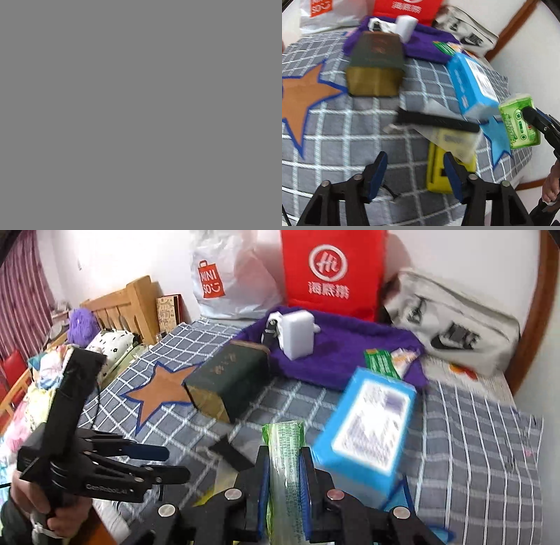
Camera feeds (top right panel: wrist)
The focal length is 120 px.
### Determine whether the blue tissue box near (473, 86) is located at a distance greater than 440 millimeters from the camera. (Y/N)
N.

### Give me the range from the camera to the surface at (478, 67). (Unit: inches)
Approx. 10.3 inches.

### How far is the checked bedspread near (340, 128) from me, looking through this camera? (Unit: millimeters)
Approx. 130 millimeters.

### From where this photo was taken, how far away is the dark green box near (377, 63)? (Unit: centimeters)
Approx. 12.8 centimeters.

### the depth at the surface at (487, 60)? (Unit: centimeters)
Approx. 68.1 centimeters.

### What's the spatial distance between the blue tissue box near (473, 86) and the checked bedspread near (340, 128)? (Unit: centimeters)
Approx. 22.8 centimeters.

